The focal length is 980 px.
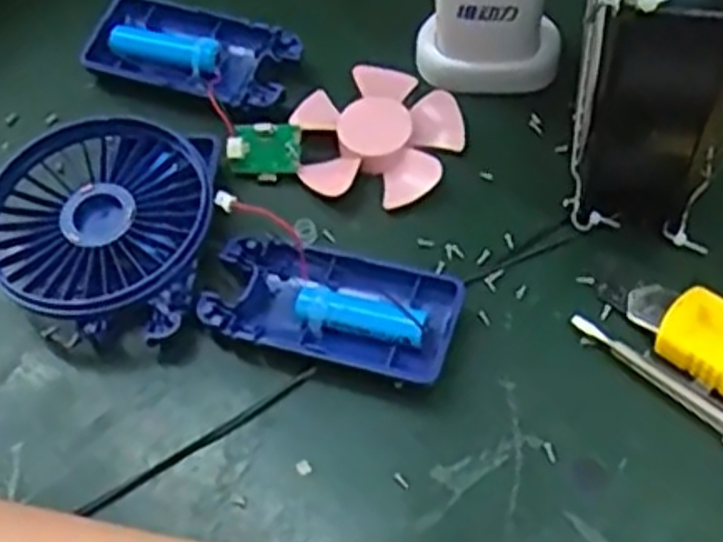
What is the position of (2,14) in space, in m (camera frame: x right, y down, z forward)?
(-0.175, -0.125, 0.484)

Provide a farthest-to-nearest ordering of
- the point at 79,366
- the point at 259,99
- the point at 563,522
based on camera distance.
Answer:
the point at 259,99 → the point at 79,366 → the point at 563,522

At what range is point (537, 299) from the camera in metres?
0.375

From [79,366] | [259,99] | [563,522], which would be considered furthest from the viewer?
[259,99]

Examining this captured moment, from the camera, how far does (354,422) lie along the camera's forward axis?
355 mm

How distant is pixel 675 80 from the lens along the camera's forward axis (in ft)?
1.057

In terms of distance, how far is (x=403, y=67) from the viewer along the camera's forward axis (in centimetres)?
43.7

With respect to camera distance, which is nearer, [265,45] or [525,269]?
[525,269]

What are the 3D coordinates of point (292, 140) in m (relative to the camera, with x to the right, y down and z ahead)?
(-0.029, -0.054, 0.407)

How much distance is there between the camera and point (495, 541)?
12.93 inches

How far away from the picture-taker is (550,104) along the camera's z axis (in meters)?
0.421

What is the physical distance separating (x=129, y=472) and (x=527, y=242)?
173 millimetres

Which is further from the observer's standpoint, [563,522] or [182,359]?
[182,359]

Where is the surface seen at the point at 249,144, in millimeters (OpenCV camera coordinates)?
(-47, -53, 410)

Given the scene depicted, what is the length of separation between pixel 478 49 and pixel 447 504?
19.0 cm

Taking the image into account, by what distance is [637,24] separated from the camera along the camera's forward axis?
299mm

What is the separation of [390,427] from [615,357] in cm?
8.6

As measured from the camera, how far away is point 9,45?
478 millimetres

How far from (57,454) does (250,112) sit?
0.512 feet

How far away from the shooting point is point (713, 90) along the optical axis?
12.70 inches

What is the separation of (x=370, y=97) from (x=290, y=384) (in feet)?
0.433

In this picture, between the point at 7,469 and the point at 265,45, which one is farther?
the point at 265,45

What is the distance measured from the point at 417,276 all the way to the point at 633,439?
0.322 ft
